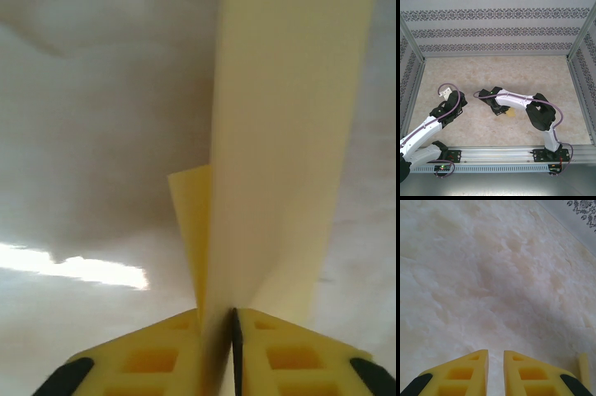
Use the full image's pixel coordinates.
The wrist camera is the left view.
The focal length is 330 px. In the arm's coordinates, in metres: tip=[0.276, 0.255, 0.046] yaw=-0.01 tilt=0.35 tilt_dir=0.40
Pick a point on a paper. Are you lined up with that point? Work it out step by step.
Paper: at (288, 124)
Going straight down, the gripper lands at: (223, 324)
Gap right in the picture: about 0.039 m
Gap up in the picture: about 0.052 m
Picture right, in the arm's axes = (cos(yaw), sin(yaw)) = (cos(-0.01), sin(-0.01)) = (1.000, -0.010)
Picture up, in the arm's axes = (-sin(yaw), cos(yaw)) = (0.010, 1.000)
Move = gap right * picture right + gap up * picture up = 0.039 * (1.000, -0.010) + 0.052 * (0.010, 1.000) = (0.040, 0.052) m
Goal = tip + move = (0.276, 0.255) + (0.040, 0.052) = (0.316, 0.307) m
Length of the move = sqrt(0.040^2 + 0.052^2) = 0.066 m
Lined up (within 0.02 m)? 0.066 >= 0.02, so no
